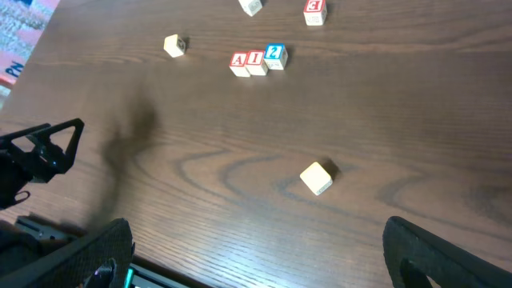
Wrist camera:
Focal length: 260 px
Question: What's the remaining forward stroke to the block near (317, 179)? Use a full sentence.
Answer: Along where the gripper points, the separation between its tips and the block near (317, 179) is 21.4 cm.

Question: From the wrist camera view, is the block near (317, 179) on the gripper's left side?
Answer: No.

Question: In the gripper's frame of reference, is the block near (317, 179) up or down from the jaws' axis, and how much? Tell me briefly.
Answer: Move the gripper 11.1 cm down.

